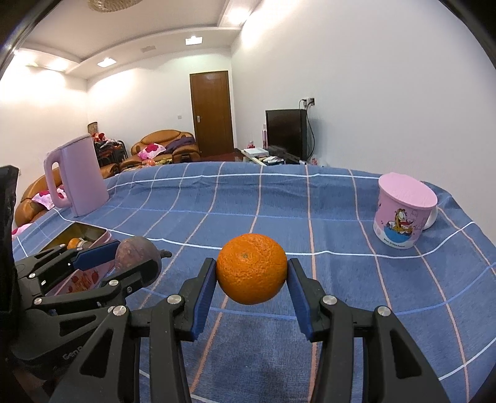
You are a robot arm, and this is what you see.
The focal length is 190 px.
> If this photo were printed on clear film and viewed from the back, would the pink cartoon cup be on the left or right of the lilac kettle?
Left.
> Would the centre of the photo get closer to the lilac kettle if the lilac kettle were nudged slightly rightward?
Yes.
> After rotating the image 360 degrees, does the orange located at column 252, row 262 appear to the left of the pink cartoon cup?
Yes.
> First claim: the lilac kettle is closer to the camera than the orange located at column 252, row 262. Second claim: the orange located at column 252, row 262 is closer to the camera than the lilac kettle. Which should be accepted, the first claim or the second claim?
The second claim.
